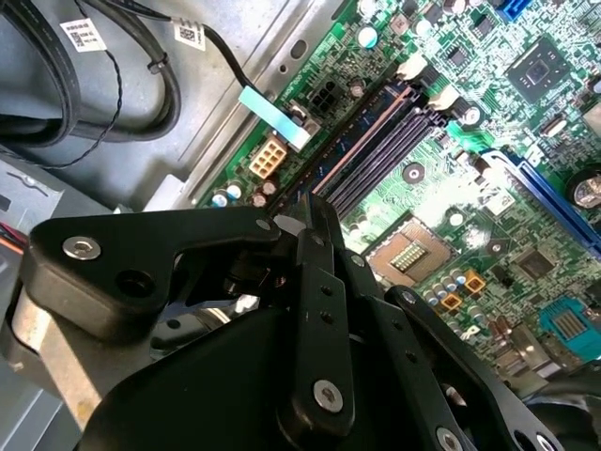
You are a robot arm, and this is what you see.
[request] Which has the larger distance to the camera, the spot at (407, 393) or the spot at (131, 58)?
[reply] The farther one is the spot at (131, 58).
[request] Which one is more in the foreground, the spot at (379, 262) or the spot at (262, 84)?
[reply] The nearer one is the spot at (262, 84).
[request] quick q: the spot at (532, 344) under 20 cm from the cam? Reply YES or NO.
[reply] NO
[request] Does the spot at (312, 120) lie beyond 10 cm of the camera? Reply YES or NO.
[reply] YES
[request] Tell me the distance from the viewpoint to the spot at (592, 194). Answer in cm.
[reply] The spot at (592, 194) sits about 19.9 cm away.
